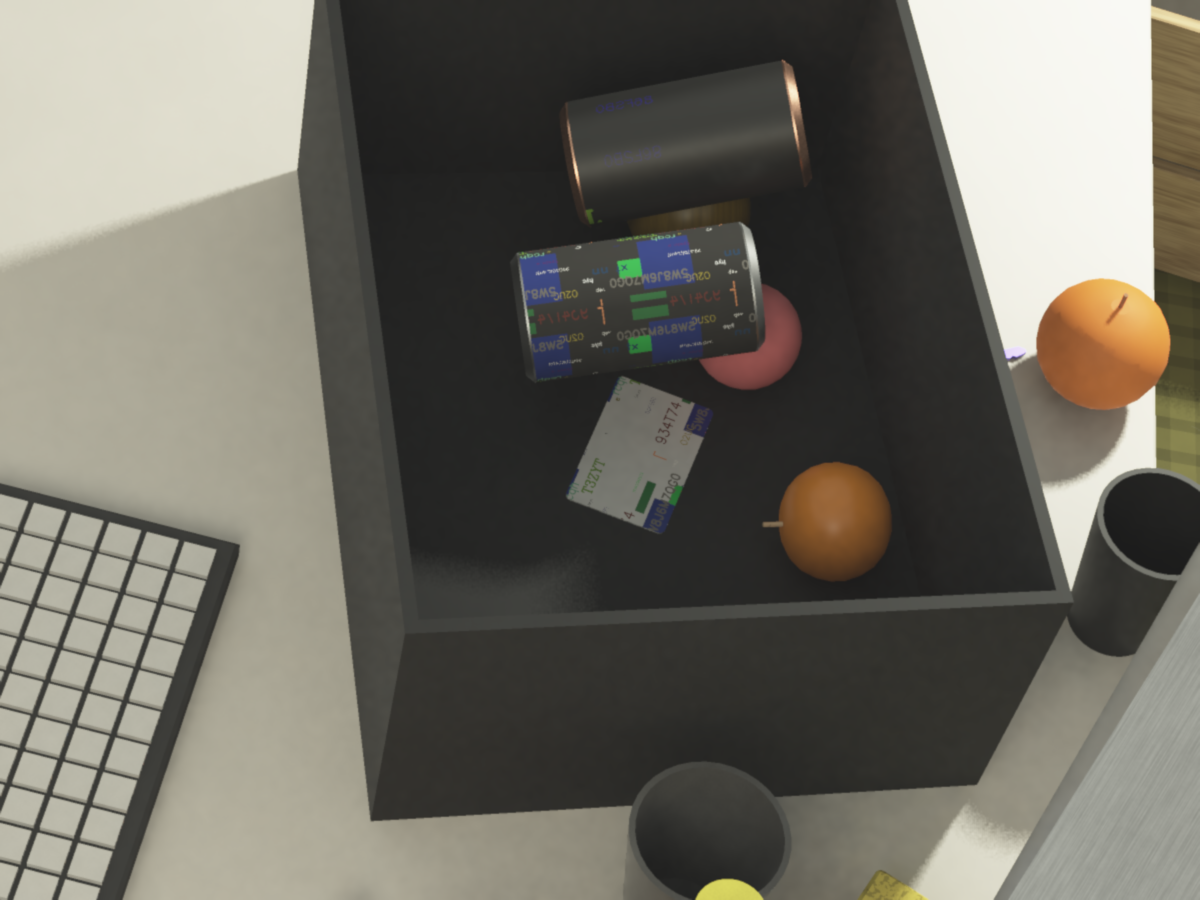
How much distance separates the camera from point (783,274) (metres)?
1.60
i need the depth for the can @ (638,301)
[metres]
1.45
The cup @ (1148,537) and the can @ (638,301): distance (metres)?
0.29
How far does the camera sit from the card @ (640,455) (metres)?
1.52
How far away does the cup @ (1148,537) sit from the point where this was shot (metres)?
1.49
